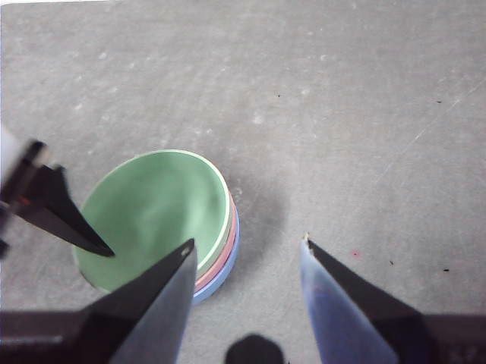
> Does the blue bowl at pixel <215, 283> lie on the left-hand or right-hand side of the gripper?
left
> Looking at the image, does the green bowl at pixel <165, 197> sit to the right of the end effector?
no
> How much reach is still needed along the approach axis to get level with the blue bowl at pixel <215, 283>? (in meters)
0.145m
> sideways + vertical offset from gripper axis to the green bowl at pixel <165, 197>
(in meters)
0.090m left / 0.079m down
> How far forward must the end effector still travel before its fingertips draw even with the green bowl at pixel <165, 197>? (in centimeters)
22.5cm
